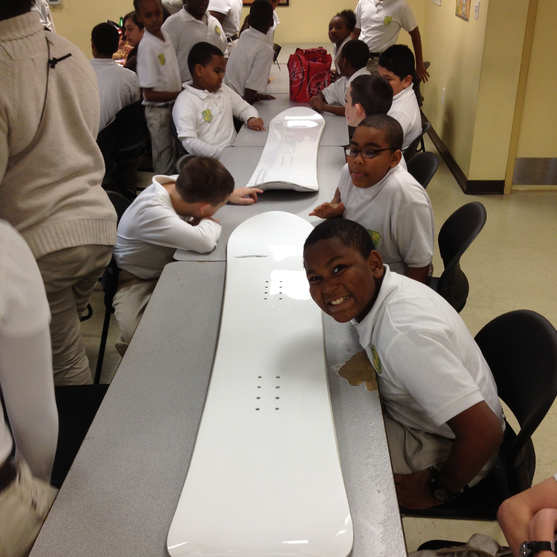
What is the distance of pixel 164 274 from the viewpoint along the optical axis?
1633 millimetres

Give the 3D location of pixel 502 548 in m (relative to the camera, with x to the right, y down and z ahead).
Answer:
(0.44, 0.53, 1.04)

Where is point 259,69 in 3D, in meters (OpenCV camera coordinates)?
(-0.13, -1.40, 3.55)

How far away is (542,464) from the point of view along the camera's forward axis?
174 cm

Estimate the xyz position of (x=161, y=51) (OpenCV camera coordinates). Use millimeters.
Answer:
(-715, -1385, 3256)

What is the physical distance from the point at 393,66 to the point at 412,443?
2493mm

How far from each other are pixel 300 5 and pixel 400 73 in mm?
4008

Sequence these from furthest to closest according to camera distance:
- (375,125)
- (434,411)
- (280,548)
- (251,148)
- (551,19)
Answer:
(551,19) > (251,148) > (375,125) > (434,411) > (280,548)

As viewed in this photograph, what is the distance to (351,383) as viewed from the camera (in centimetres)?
115

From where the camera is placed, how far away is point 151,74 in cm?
329

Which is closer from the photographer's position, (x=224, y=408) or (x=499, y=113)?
(x=224, y=408)

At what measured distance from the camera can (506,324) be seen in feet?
4.23

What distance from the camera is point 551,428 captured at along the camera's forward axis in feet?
6.15

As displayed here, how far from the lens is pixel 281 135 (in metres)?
2.82

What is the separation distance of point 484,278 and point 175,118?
1.89m

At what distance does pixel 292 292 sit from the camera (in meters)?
1.47

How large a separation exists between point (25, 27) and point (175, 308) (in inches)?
29.9

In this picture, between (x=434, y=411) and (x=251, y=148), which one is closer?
(x=434, y=411)

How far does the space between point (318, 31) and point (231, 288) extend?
597 cm

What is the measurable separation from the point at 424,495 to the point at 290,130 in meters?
2.19

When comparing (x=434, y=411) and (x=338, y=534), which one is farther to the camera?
(x=434, y=411)

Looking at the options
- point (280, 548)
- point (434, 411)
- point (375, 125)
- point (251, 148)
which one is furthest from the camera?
point (251, 148)

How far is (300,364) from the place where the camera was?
1.19 m
